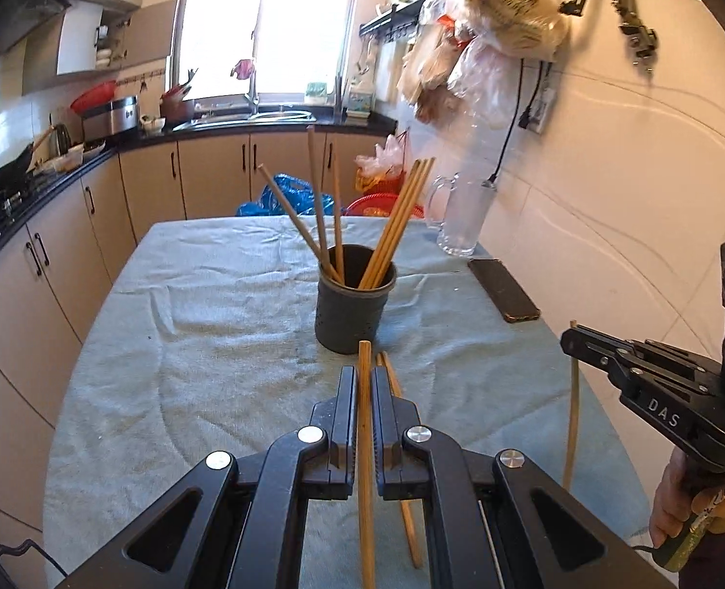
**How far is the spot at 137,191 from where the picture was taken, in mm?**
1161 mm from the camera.

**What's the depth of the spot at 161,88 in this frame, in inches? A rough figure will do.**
48 in from the camera.

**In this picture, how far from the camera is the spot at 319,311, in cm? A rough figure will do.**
It's about 33 cm away.

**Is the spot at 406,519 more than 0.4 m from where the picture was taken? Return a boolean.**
false

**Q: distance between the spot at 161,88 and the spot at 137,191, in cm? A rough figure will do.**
approx 76 cm

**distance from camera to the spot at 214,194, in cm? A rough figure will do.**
Approximately 132 cm.

